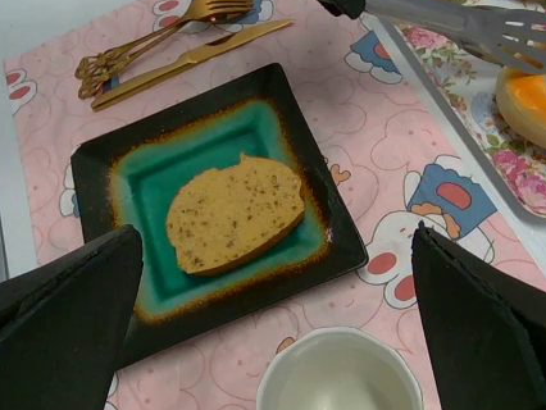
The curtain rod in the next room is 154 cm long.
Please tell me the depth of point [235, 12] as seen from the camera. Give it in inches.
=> about 19.9 inches
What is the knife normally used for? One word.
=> Cutting
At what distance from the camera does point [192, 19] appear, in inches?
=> about 19.9 inches
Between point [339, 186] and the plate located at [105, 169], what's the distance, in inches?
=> about 8.2 inches
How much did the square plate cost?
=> Can't tell from the photo.
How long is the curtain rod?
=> The curtain rod is 154 cm long.
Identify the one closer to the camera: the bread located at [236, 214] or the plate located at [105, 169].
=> the bread
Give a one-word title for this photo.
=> Mealtime
